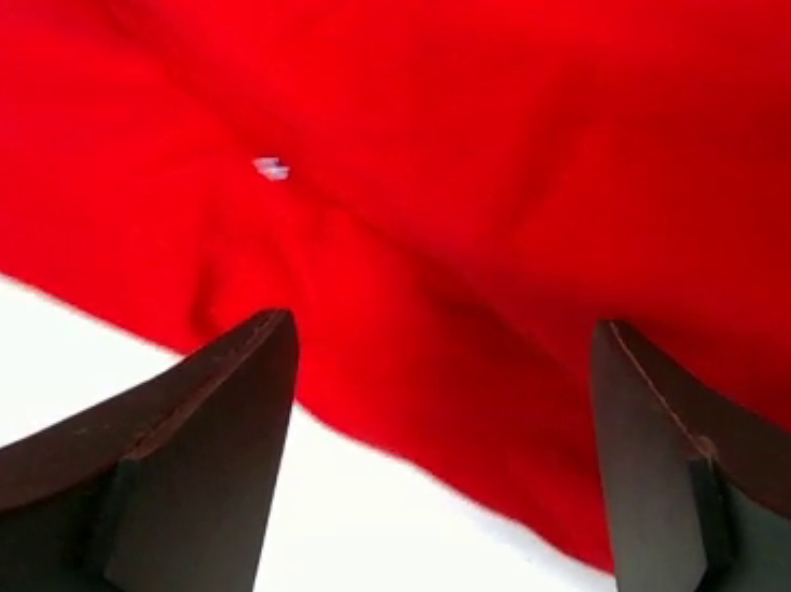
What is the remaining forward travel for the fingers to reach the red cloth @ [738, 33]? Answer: Estimated 0.047 m.
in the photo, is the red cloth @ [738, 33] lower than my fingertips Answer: No.
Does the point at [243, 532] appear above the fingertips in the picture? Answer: No.
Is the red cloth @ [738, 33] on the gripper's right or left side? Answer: Right, judging by the image.
